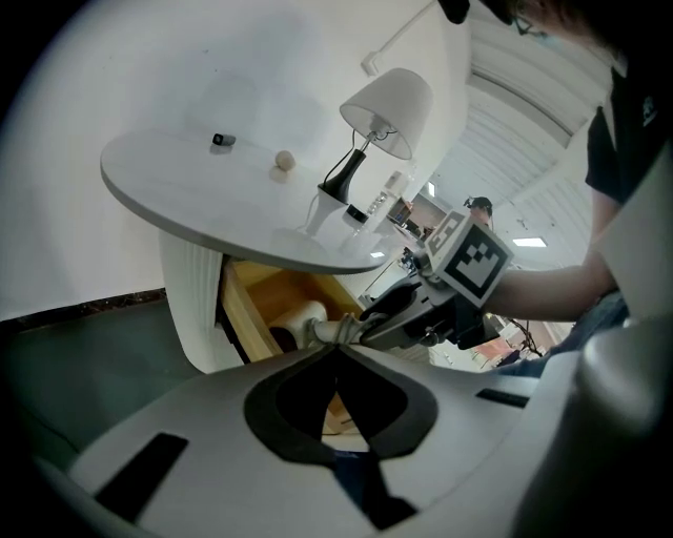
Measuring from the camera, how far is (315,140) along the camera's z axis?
559 mm

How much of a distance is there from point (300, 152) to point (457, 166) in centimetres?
361.8

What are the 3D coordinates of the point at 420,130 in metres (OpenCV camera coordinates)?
(0.175, -0.289, 0.246)

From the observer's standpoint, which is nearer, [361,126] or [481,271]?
[481,271]

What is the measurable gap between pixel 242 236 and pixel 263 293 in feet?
0.817

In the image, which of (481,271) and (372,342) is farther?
(372,342)

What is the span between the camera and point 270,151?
0.471m

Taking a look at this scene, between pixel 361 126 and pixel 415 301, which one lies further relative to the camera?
pixel 361 126

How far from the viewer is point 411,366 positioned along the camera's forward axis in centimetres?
7.1

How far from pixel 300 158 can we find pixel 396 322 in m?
0.703

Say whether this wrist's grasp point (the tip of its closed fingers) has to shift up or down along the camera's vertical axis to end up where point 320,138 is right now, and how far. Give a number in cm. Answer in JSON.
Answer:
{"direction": "up", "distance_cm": 61.1}

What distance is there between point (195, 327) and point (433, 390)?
1.346ft

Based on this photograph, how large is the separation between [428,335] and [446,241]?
0.109m

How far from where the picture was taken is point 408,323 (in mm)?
154

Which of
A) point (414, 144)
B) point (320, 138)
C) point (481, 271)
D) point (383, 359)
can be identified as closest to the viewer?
point (383, 359)

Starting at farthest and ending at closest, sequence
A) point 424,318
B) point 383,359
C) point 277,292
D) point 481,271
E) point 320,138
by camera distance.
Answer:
point 320,138, point 277,292, point 424,318, point 481,271, point 383,359

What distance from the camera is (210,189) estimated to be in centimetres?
14.7

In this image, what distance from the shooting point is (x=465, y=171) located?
7.901 feet

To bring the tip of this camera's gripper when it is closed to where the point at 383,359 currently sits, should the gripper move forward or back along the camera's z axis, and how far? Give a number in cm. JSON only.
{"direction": "back", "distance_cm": 2.8}

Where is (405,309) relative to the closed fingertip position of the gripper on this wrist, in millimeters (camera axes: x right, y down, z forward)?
(70, -7, 59)

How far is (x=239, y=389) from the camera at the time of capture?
0.166ft

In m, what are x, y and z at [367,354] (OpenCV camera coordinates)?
(0.019, 0.053, 0.090)

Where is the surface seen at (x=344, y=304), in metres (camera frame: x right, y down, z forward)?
(0.019, 0.082, 0.362)

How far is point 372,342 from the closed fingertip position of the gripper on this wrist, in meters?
0.084

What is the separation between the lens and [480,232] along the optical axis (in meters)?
0.107

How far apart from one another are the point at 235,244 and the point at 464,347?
267 millimetres

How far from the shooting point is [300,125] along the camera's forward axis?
0.473 metres
